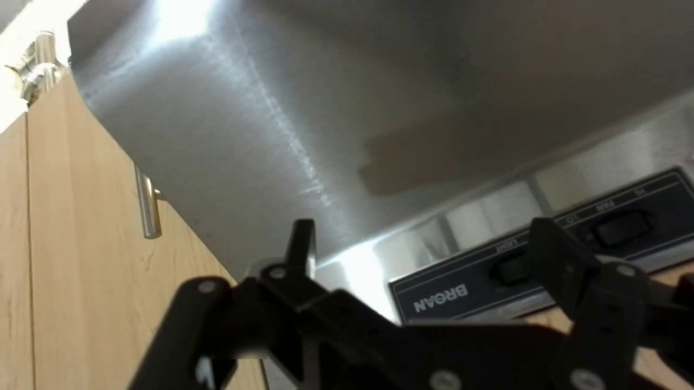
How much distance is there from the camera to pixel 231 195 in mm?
188

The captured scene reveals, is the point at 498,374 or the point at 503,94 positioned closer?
the point at 498,374

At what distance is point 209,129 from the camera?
0.518 ft

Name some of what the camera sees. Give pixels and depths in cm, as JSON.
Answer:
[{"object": "light switch", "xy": [509, 270], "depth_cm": 19.7}]

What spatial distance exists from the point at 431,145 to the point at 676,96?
112 mm

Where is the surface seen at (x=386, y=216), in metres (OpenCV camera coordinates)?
(0.021, 0.012, 0.220)

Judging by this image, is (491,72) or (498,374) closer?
(498,374)

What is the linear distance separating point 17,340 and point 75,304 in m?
0.09

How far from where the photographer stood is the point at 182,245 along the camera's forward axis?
30.4cm

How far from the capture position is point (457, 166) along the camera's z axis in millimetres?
197

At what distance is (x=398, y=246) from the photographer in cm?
22.7

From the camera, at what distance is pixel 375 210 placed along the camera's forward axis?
21.5 centimetres

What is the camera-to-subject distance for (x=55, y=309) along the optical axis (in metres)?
0.36

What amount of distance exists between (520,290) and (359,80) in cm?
12.8

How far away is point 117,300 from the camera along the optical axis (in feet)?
1.07

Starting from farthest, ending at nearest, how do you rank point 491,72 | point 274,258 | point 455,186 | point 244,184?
point 274,258 > point 455,186 > point 244,184 > point 491,72

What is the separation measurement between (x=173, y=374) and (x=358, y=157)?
12.3 cm

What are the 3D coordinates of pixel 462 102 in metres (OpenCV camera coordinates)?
(0.047, -0.039, 0.167)
